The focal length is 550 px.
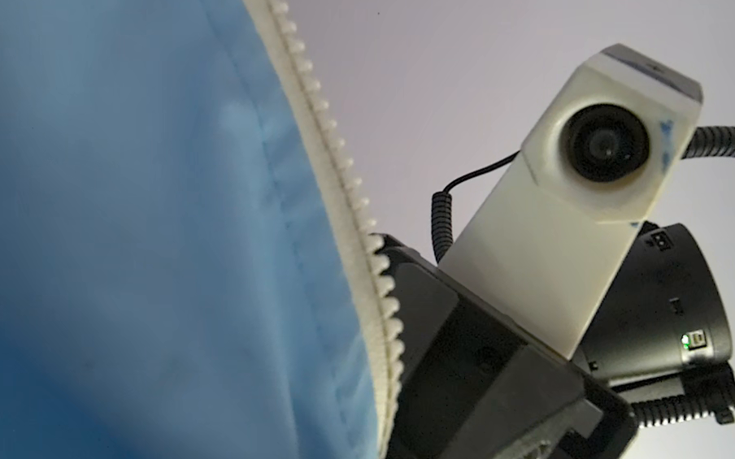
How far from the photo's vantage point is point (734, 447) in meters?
0.75

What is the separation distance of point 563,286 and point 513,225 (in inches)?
0.84

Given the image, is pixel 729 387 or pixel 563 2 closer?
pixel 729 387

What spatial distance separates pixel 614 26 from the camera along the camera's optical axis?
733 mm

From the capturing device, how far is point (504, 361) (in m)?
0.15

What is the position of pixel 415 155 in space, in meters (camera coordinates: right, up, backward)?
(0.063, 0.092, -0.752)

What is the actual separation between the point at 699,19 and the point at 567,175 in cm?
72.6

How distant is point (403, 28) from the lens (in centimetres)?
74.6

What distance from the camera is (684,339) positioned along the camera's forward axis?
208mm

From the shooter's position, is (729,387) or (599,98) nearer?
(599,98)

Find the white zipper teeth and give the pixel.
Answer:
(312, 96)

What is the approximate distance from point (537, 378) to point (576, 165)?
52 mm

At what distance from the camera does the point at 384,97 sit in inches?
29.51

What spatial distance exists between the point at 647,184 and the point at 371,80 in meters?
0.64

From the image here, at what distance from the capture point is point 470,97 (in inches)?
29.45

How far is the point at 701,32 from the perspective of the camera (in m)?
0.73

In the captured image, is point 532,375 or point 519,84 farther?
point 519,84

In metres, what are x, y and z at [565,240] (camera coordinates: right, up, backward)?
(0.055, -0.003, -0.156)
